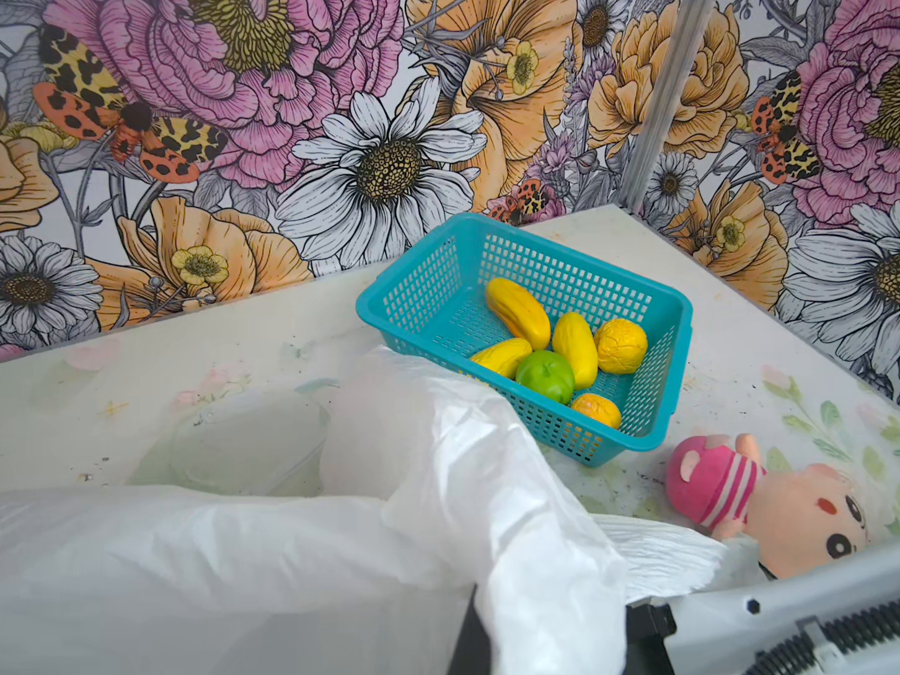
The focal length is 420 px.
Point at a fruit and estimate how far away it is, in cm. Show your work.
Location: (514, 305)
Opposite edges: (489, 282), (549, 342)
Size in pixels = √((549 - 489)² + (342 - 282)²) = 85 px
Physical size ≈ 12.4 cm
Depth = focal length · physical size / size in pixels = 420 · 12.4 / 85 = 61.3 cm
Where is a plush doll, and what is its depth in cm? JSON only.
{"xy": [799, 512], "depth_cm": 39.2}
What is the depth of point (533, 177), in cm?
79.5
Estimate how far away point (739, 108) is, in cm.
73.4
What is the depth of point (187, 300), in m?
0.588
